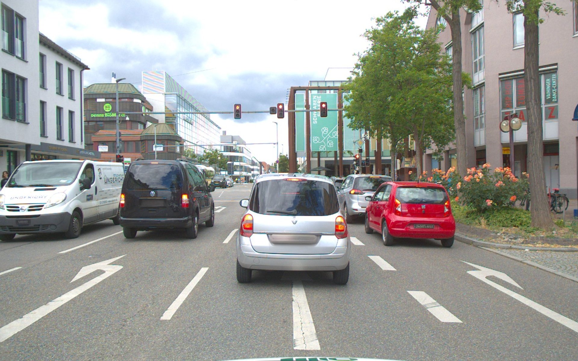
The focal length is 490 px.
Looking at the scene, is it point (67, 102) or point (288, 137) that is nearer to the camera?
point (67, 102)

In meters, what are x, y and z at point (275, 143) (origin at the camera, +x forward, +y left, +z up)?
(65.19, 2.38, 4.34)

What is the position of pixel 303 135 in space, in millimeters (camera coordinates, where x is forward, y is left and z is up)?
(64944, -1275, 5336)

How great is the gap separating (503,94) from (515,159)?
10.5 m

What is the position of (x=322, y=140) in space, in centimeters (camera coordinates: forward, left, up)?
(6498, -382, 477)

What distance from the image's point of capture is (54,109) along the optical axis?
35.2 metres

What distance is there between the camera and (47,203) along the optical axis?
12039 mm

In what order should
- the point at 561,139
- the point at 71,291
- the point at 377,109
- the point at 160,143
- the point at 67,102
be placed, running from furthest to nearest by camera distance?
the point at 160,143
the point at 67,102
the point at 561,139
the point at 377,109
the point at 71,291

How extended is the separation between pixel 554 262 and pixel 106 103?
77.9 metres

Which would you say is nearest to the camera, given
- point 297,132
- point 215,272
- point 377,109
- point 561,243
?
point 215,272

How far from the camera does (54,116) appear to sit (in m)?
35.2

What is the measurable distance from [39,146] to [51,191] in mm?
17667

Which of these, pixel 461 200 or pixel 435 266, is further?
pixel 461 200

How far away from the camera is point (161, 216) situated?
1087 cm

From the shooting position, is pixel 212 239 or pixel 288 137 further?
pixel 288 137

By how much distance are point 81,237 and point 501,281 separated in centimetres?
1000

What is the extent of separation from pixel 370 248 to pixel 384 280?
3.47m

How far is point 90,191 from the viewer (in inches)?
514

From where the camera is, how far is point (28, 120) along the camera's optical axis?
26.6 m

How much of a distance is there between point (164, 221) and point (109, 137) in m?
66.6

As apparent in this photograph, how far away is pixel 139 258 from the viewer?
9.05 meters

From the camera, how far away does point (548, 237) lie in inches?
432

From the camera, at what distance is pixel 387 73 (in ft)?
74.5
